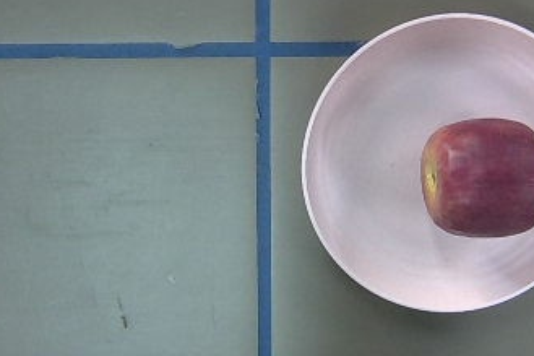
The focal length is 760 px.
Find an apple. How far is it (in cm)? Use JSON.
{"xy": [484, 166], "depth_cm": 44.6}
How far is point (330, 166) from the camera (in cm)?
51.1
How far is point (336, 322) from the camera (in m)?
0.544
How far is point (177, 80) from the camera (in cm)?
51.2
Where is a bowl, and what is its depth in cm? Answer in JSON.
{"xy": [445, 69], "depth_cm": 50.2}
